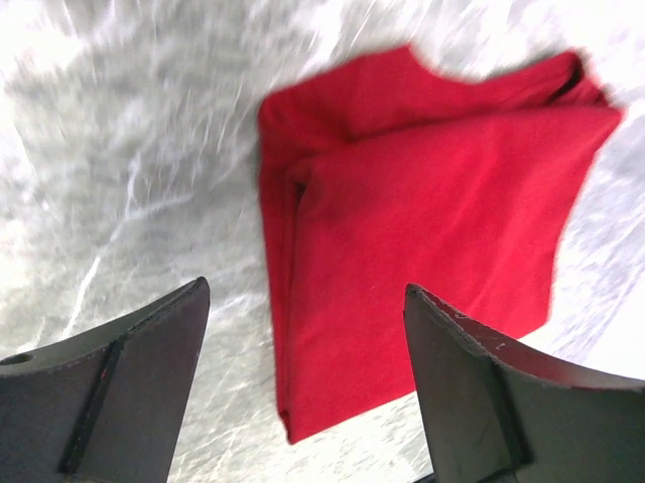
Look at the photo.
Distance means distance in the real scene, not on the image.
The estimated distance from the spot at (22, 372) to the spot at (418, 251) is 0.209 m.
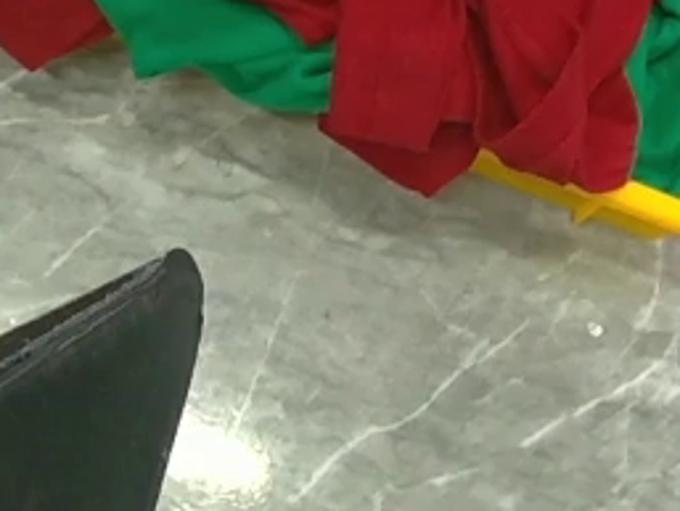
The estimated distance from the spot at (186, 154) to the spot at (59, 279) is 0.076 m.
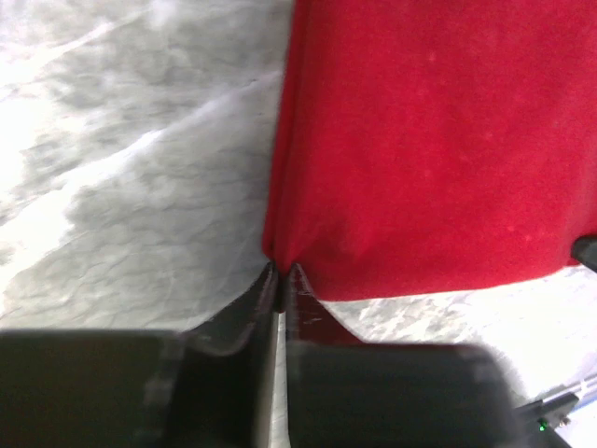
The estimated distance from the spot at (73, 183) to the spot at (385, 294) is 0.139 m.
